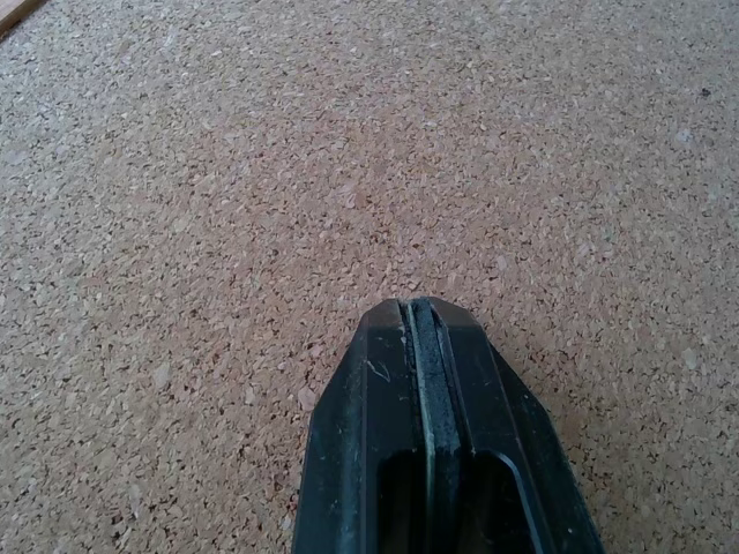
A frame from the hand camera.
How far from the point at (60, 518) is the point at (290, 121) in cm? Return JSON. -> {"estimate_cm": 10.8}
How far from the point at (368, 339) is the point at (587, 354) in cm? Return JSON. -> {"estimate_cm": 5.6}
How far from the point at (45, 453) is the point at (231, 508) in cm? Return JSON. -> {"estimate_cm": 4.1}
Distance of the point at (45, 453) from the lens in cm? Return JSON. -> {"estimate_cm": 9.3}
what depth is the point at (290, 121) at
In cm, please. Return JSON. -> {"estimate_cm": 13.0}
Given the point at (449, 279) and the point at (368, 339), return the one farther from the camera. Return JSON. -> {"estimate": "point at (449, 279)"}
